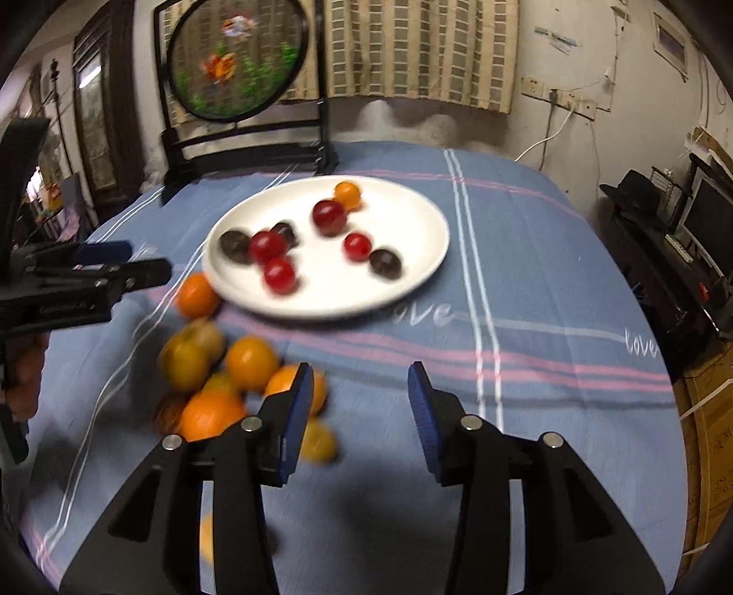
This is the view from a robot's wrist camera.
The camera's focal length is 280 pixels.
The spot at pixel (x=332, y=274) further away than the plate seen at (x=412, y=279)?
Yes.
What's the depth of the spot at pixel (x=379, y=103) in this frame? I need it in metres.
0.876
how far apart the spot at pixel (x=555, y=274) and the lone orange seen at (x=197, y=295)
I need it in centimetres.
34.9
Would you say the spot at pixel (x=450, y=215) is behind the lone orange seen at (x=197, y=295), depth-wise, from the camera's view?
Yes.
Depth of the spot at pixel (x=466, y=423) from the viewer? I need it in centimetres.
7.5
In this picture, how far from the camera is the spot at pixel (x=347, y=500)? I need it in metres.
0.132
